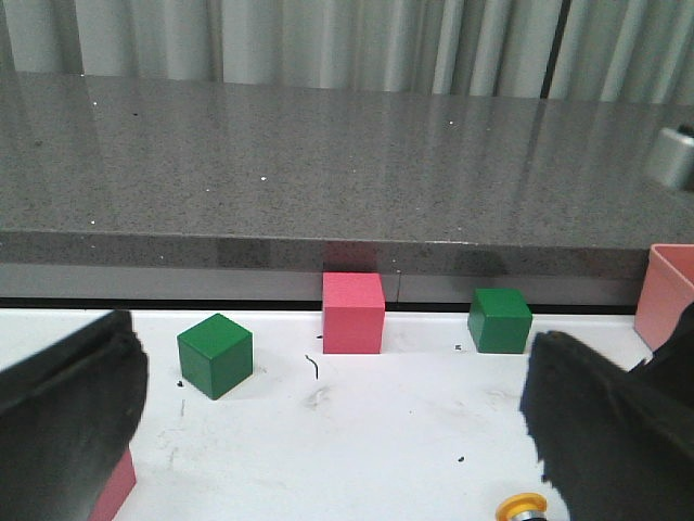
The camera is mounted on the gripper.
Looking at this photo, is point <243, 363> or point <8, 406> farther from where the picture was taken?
point <243, 363>
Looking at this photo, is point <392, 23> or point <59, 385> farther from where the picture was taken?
point <392, 23>
